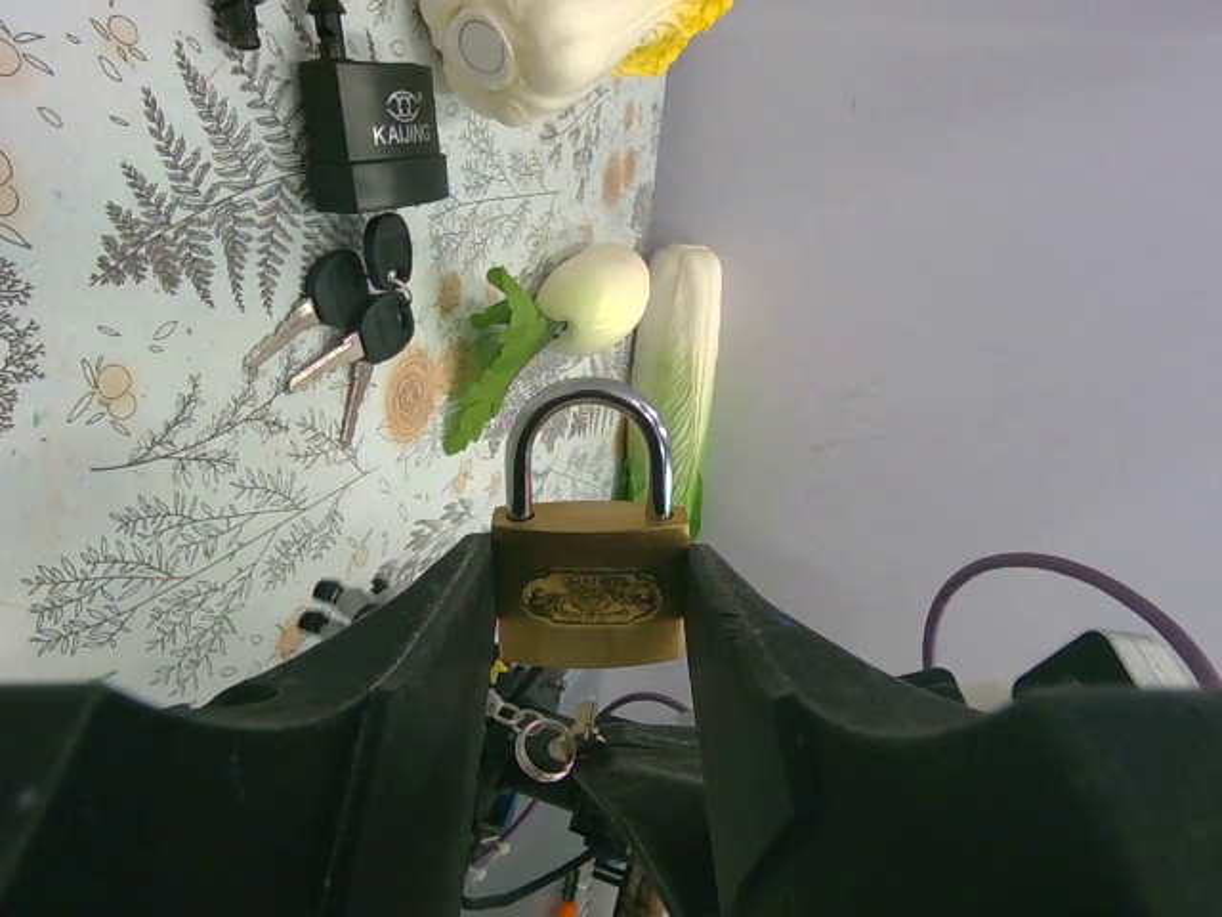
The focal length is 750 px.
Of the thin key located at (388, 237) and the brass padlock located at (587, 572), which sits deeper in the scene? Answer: The thin key.
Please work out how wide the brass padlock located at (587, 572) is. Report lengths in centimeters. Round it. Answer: 4 centimeters.
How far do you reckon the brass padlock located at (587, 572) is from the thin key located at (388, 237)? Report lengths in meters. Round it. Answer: 0.19 meters.
